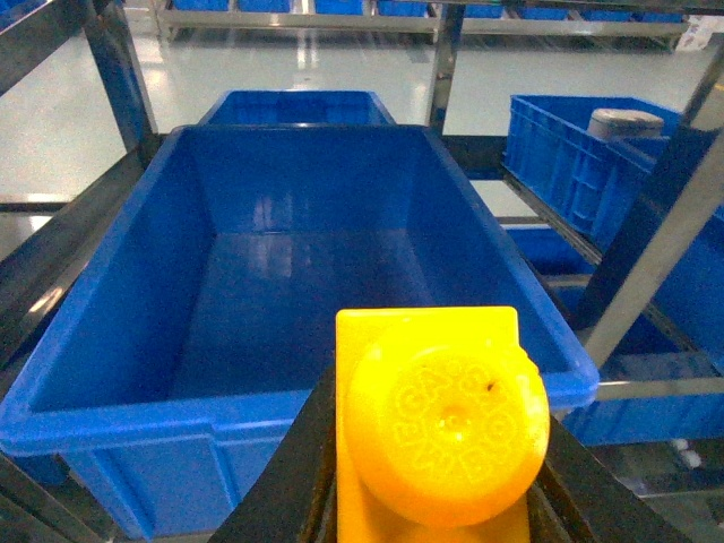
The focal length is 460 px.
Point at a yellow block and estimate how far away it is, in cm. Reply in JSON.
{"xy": [444, 402], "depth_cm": 6.6}
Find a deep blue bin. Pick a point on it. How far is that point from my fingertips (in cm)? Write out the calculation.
Where the fingertips would meet: at (416, 385), depth ~ 10.0 cm
Deep blue bin: at (182, 355), depth ~ 52.7 cm
Ahead = object depth - fingertip depth = 52.7 - 10.0 = 42.7 cm
Right of the fingertips ~ -23.1 cm
Down from the fingertips ~ 6.3 cm
Straight-line distance = sqrt(ahead**2 + right**2 + down**2) = sqrt(42.7**2 + (-23.1)**2 + 6.3**2) = 49.0 cm
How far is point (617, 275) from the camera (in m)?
0.412
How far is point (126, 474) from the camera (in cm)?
28.1
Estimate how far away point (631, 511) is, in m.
0.062
